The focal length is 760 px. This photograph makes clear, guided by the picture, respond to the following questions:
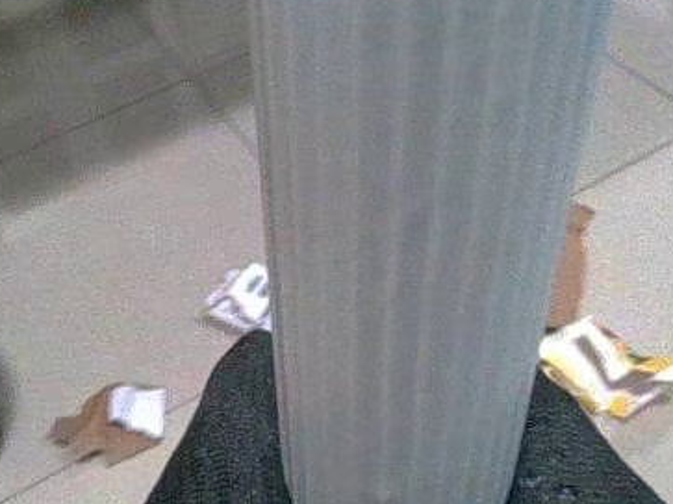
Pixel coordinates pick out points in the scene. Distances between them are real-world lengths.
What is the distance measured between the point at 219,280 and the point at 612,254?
477 millimetres

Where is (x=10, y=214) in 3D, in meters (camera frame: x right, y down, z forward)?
(-0.458, -0.053, 1.046)

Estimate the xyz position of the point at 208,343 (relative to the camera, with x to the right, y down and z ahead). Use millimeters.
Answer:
(-151, 109, 877)

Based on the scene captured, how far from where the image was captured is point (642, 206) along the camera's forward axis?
37.98 inches

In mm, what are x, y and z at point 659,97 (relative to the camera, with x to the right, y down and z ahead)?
(451, -215, 1092)

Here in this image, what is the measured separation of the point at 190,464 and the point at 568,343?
2.629ft

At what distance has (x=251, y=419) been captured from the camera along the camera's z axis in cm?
7.0

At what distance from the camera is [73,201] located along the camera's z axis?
41.43 inches

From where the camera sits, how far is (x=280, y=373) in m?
0.06

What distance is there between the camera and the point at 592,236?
37.02 inches

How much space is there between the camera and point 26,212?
104.3cm

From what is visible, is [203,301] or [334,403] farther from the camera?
[203,301]

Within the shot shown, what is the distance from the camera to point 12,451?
81.2 cm

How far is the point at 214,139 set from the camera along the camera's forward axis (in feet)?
3.65

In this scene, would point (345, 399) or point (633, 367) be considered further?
point (633, 367)

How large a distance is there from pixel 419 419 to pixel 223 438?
0.02 meters

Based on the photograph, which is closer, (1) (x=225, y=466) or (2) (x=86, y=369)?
(1) (x=225, y=466)

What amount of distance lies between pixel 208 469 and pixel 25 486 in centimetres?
82.4

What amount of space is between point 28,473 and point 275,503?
83.2 cm

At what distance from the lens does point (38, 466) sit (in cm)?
79.9
